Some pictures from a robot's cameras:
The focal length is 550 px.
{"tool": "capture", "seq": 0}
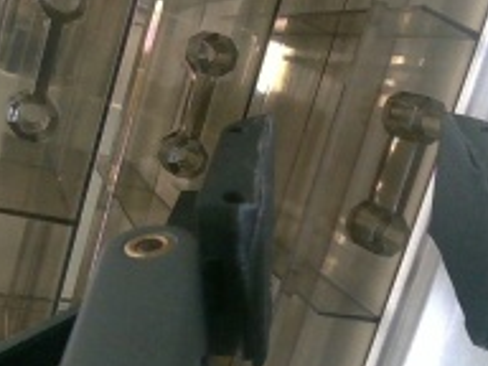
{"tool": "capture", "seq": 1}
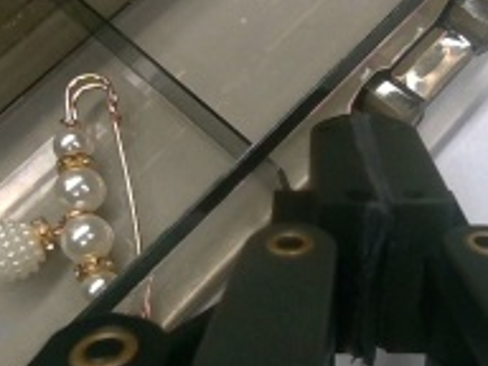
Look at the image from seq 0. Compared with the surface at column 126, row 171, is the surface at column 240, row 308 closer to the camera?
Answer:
yes
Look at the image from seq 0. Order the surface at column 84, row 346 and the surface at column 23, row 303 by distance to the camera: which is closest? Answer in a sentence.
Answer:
Of the surface at column 23, row 303 and the surface at column 84, row 346, the one nearer the lens is the surface at column 84, row 346.
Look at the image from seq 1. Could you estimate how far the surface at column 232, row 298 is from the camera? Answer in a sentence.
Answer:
Seen from the camera, the surface at column 232, row 298 lies at a depth of 6.6 cm.
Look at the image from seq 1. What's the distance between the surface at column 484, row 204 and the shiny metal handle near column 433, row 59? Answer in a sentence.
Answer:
Between the surface at column 484, row 204 and the shiny metal handle near column 433, row 59, the distance is 3.0 cm.
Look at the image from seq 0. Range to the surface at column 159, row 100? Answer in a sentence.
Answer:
From the lens, the surface at column 159, row 100 is about 13.5 cm away.
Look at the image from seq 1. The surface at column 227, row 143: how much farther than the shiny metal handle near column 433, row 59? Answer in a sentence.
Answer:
The surface at column 227, row 143 is farther from the camera than the shiny metal handle near column 433, row 59 by 2.2 cm.
